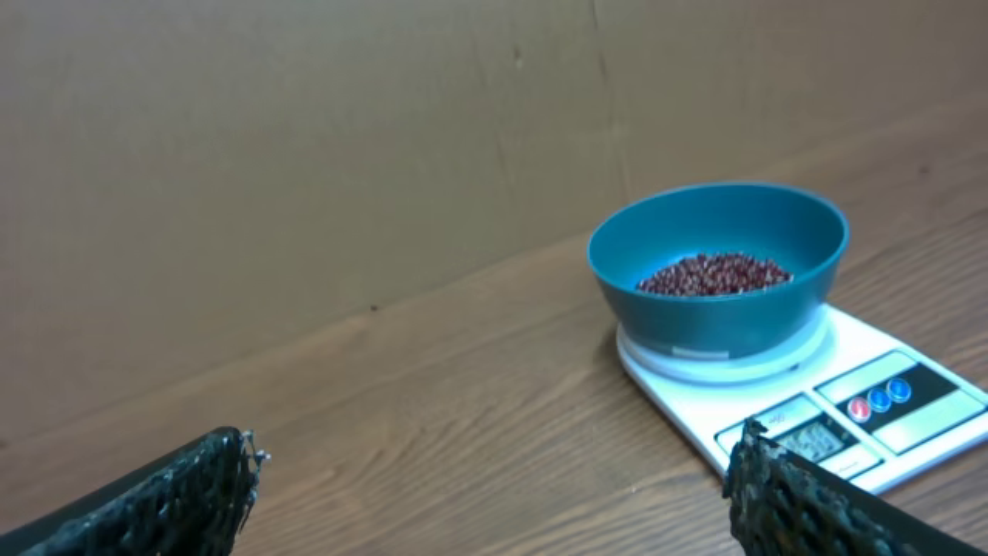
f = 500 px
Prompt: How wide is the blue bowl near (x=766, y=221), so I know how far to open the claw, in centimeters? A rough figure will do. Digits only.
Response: 15

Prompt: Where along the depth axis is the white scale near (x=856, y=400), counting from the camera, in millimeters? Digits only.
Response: 296

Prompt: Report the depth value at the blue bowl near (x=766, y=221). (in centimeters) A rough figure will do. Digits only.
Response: 39

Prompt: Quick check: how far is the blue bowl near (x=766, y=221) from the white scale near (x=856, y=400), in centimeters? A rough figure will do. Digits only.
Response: 15

